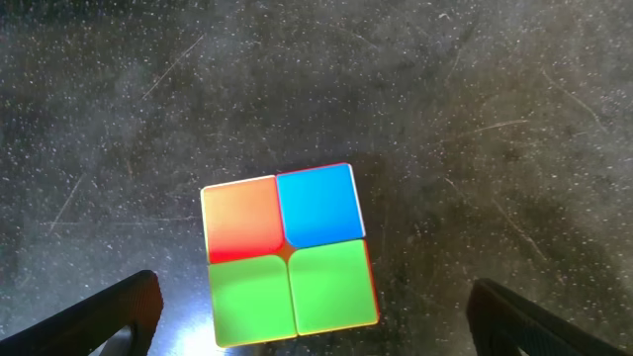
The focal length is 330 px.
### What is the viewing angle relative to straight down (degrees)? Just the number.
13

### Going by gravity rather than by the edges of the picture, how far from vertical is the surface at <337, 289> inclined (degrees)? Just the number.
89

